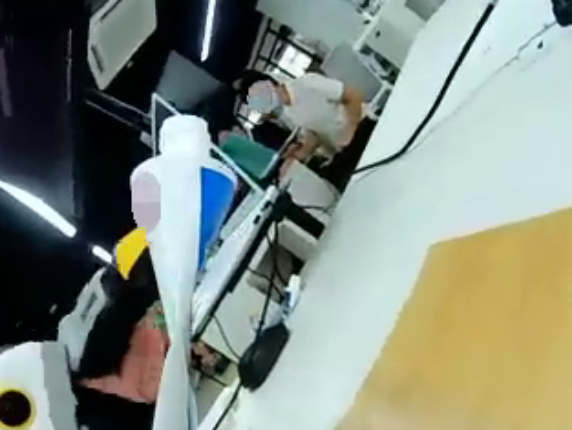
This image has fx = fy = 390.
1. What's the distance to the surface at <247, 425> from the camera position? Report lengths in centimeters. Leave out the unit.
37.4
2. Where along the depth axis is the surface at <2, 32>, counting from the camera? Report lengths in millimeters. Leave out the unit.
488
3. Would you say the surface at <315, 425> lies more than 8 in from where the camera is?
Yes.
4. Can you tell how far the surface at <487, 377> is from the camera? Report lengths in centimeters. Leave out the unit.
12.7
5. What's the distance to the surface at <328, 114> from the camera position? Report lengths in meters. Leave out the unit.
2.140
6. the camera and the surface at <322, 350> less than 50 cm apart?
Yes.
